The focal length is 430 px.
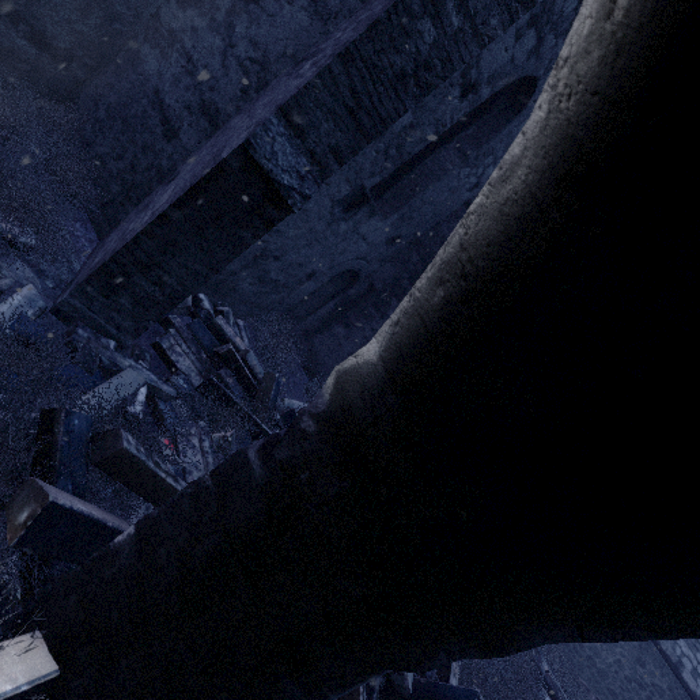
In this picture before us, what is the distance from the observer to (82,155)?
5.10 m

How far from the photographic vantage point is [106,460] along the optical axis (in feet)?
7.97

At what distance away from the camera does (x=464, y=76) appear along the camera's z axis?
16.9ft

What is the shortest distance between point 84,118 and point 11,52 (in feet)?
2.69

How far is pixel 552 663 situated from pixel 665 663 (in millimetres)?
4406

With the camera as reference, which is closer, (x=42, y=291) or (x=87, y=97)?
(x=42, y=291)

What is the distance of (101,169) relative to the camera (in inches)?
198

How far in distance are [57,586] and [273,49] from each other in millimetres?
4868

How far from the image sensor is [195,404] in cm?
398

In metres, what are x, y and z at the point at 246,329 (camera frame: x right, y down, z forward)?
(-1.60, -0.30, 6.71)

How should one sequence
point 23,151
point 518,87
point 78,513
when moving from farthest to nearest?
point 518,87 > point 23,151 > point 78,513

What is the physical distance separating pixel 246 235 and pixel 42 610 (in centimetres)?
269

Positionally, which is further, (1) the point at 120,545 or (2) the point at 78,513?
(2) the point at 78,513

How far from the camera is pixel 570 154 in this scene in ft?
2.27

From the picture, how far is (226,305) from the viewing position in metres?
6.49

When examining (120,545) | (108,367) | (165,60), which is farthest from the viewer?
(165,60)

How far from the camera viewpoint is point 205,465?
3851 mm

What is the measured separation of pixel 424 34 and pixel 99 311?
128 inches

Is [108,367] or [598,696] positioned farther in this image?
[598,696]

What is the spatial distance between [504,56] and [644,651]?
16286 mm

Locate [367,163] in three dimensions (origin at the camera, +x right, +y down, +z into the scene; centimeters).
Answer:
(22, -231, 555)

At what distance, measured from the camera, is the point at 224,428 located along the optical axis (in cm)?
417

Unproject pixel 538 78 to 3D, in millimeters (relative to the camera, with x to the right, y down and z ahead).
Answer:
(2489, -3570, 5971)
